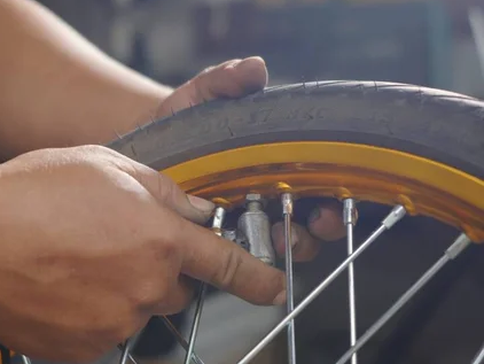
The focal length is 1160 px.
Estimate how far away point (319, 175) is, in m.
0.53
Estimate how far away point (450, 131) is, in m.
0.50
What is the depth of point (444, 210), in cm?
52.1
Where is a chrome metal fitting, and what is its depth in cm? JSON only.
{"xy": [257, 230], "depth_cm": 53.5}
